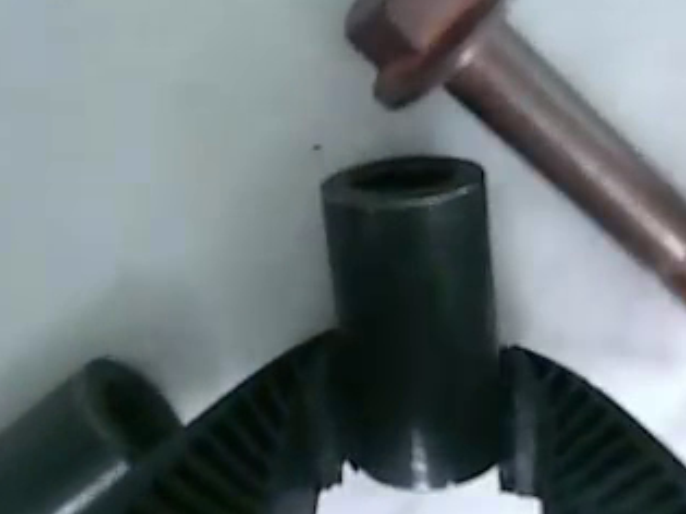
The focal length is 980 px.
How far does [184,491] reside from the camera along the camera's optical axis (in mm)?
99

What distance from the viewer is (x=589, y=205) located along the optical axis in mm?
114

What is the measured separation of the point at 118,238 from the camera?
0.384ft

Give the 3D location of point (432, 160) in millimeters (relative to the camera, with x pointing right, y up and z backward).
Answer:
(10, 11, -114)

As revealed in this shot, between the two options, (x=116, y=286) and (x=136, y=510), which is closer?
(x=136, y=510)

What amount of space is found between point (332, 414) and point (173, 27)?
1.87 inches

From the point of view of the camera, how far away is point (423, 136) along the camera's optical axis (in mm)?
115

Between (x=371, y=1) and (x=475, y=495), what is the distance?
0.216ft

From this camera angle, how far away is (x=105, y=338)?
0.396 feet

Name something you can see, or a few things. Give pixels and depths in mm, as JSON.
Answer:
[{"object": "black sleeve", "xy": [410, 316], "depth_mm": 108}, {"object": "copper bolt", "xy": [593, 186], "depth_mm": 112}]

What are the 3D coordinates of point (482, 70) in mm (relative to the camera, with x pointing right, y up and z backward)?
(15, 20, -106)

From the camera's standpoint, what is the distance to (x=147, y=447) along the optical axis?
113mm

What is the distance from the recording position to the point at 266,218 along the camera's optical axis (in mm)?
117

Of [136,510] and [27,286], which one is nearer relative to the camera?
[136,510]

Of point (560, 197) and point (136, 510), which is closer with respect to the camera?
point (136, 510)

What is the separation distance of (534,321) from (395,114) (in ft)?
0.105

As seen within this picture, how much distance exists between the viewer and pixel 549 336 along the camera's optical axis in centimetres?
12.3
